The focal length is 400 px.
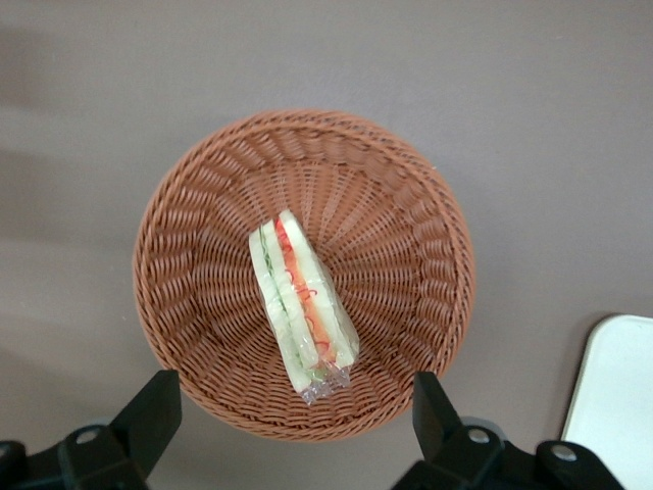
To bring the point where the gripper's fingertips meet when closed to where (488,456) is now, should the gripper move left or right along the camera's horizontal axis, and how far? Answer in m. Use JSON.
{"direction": "right", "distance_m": 0.051}

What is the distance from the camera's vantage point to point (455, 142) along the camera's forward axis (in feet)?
1.22

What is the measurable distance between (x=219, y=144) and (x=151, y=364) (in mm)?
246

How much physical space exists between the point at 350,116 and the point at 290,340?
179mm

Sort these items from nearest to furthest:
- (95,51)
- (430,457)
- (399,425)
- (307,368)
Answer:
(430,457)
(307,368)
(95,51)
(399,425)

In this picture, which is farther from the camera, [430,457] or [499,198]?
[499,198]

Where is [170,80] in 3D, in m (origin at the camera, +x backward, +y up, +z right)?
(-0.364, 0.157, -0.147)

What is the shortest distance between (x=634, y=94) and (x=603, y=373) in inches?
10.76

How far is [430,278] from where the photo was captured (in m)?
0.37

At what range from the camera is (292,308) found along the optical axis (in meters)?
0.29

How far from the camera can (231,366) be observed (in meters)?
0.39

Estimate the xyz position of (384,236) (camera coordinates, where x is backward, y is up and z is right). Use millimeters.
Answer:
(-370, 13, 51)

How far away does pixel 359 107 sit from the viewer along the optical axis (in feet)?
1.20

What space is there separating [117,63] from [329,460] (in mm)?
450

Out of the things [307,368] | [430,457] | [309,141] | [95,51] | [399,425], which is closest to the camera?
[430,457]

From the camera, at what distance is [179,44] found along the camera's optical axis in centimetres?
35.9

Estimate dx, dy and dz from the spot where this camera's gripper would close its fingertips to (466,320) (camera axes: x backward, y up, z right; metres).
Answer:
(-0.173, -0.007, 0.129)

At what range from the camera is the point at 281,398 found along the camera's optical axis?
0.38m

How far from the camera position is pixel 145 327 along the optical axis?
0.35 meters

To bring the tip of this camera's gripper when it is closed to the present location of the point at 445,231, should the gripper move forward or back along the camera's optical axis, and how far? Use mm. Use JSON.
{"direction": "forward", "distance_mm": 166}

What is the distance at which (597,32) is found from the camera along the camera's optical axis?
1.163 feet

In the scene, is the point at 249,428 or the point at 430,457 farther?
the point at 249,428

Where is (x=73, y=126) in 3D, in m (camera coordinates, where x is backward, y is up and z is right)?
(-0.372, 0.117, -0.241)

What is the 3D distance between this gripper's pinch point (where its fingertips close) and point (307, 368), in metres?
0.12

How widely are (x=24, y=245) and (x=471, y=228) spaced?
1.449ft
